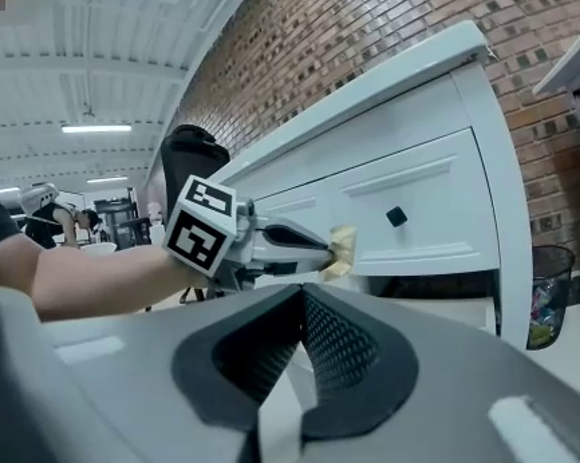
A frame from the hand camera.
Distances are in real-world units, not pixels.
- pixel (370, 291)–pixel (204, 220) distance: 0.437 m
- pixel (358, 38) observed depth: 0.618 m
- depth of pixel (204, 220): 0.185 m
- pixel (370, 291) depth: 0.484 m
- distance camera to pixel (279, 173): 0.526 m
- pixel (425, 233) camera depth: 0.306 m
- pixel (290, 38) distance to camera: 0.865 m
